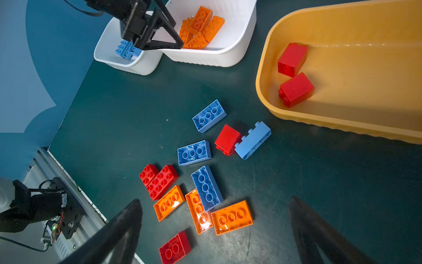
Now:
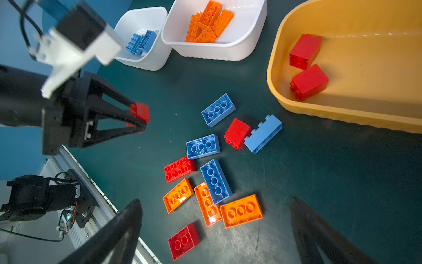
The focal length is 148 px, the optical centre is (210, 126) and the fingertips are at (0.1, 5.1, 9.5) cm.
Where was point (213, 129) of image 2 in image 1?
[205, 135]
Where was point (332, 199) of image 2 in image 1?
[319, 203]
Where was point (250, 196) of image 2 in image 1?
[241, 202]
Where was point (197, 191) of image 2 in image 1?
[188, 197]
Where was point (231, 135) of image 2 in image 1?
[222, 141]
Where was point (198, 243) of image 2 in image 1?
[189, 251]
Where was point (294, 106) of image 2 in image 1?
[282, 114]
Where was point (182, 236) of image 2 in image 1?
[173, 244]
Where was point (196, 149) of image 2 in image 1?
[188, 155]
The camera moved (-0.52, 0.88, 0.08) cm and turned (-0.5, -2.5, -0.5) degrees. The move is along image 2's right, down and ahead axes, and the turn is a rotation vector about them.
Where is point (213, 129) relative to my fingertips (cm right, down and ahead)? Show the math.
In image 1: (205, 135)
Lens distortion: small
With the camera's turn undone = (205, 135) rotated by (0.5, 2.5, 0.5) degrees = (211, 134)
Parallax in y = 134 - 129 = 5 px, too small to triangulate
Depth: about 31.6 cm
Right of the camera: about 0.8 cm
Down from the camera: about 0.4 cm
From the fingertips = (right, down, depth) - fingertips = (0.8, 0.4, 31.6) - (0.1, 5.1, 9.5) = (0.7, -4.7, 22.1) cm
Would the fingertips close on that exact spot? no
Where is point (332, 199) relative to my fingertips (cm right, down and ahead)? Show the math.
In image 1: (319, 203)
Lens distortion: small
With the camera's turn undone = (319, 203) rotated by (0.5, 2.5, 0.5) degrees = (328, 205)
Parallax in y = 205 - 199 = 6 px, too small to triangulate
Depth: about 20.7 cm
Right of the camera: about 17.2 cm
Down from the camera: about 9.5 cm
From the fingertips = (right, down, depth) - fingertips = (17.2, 9.5, 20.7) - (0.1, 5.1, 9.5) = (17.1, 4.4, 11.2) cm
Would the fingertips close on that exact spot? no
